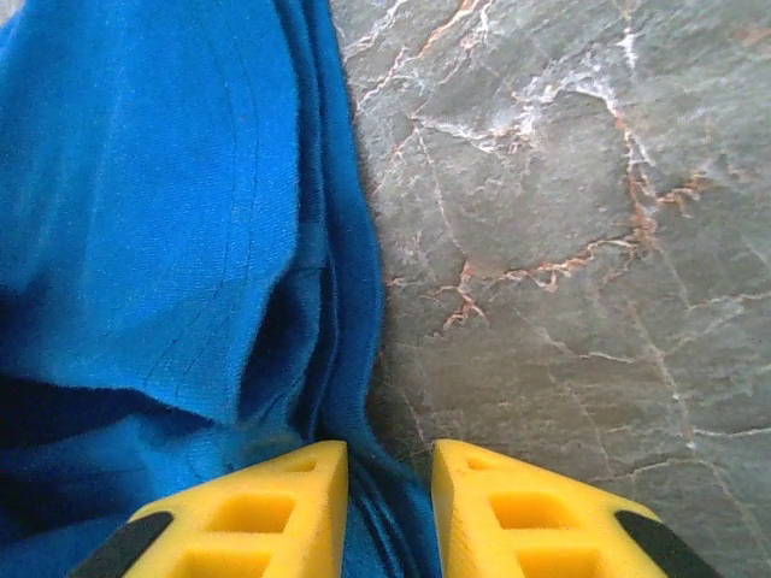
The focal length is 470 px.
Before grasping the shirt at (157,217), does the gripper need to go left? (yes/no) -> yes
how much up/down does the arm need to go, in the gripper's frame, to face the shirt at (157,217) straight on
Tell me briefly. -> That's 41 mm up, gripper frame.
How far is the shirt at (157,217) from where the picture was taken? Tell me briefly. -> The camera is 102 mm from the shirt at (157,217).
